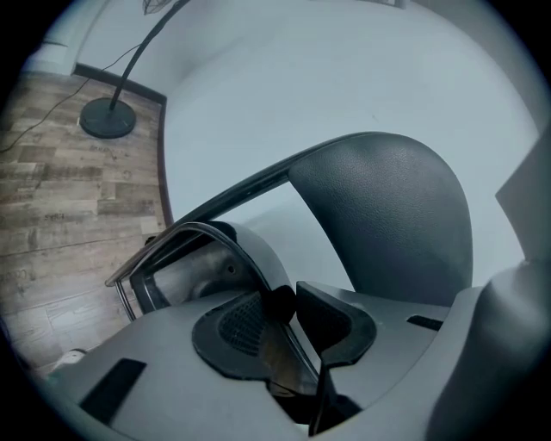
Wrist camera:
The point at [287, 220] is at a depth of thirty-five centimetres.
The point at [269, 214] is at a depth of thirty-seven centimetres.
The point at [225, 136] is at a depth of forty-three centimetres.
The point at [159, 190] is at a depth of sixty-four centimetres.
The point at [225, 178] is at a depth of forty-three centimetres.
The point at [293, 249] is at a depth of thirty-five centimetres.
